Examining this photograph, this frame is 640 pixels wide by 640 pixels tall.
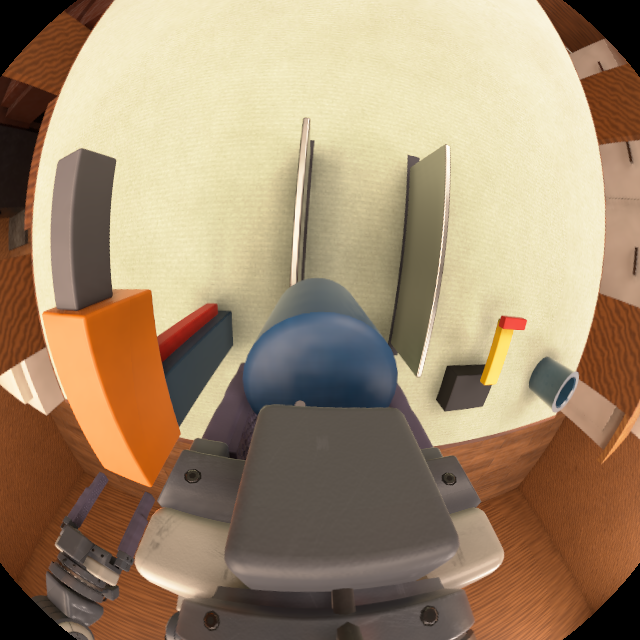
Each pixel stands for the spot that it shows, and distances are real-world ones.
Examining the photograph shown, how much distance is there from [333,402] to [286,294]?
0.072 meters

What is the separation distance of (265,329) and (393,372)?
0.050 m

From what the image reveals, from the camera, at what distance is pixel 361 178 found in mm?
267

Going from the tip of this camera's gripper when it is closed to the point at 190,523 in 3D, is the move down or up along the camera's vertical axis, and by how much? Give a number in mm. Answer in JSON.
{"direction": "down", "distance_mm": 21}

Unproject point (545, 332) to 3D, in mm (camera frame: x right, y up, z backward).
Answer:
(471, -26, -350)

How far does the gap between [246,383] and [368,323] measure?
50 mm

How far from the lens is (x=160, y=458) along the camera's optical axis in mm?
125

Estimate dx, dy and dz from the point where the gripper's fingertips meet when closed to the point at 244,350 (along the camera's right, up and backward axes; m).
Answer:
(-0.104, -0.021, -0.164)

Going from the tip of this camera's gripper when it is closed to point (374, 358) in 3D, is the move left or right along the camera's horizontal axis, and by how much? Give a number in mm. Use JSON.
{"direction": "right", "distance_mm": 22}

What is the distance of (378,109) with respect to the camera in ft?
0.767

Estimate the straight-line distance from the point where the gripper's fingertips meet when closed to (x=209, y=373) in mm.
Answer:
140

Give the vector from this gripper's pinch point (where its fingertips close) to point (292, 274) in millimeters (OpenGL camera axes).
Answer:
(-21, 62, -41)

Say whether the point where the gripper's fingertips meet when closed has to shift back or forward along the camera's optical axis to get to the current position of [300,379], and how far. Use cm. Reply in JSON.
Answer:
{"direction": "back", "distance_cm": 8.3}

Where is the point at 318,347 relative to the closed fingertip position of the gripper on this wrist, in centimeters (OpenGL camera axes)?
(0.3, 1.3, 8.7)

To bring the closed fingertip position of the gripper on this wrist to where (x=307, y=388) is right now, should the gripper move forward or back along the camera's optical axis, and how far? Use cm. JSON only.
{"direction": "back", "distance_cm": 8.2}

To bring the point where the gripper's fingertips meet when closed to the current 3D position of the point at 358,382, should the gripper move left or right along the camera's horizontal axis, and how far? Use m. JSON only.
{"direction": "right", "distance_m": 0.017}

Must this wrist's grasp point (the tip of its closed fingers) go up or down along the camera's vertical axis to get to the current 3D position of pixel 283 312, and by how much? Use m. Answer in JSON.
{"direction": "up", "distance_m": 0.025}

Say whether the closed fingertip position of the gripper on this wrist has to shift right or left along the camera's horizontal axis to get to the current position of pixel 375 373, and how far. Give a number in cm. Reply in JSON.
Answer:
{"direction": "right", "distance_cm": 2.3}

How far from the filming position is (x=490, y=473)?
1.741m

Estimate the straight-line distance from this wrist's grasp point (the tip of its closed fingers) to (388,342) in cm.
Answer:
19.7
